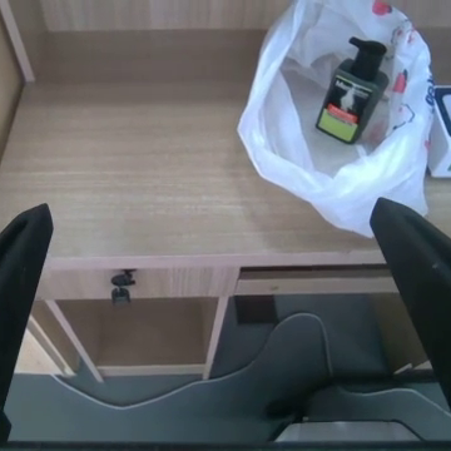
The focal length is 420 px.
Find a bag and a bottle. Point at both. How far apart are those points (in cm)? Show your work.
Bag: pixel (287, 143), depth: about 54.7 cm
Bottle: pixel (360, 82), depth: about 51.4 cm
Offset in the image plane: about 10.8 cm
Depth offset = 54.7 - 51.4 = 3.3 cm
Straight-line distance = sqrt(offset in the image plane^2 + depth offset^2) = sqrt(10.8^2 + 3.3^2) = 11.3 cm
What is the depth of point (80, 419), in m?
1.038
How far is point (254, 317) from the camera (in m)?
1.191
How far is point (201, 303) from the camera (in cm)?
106.1
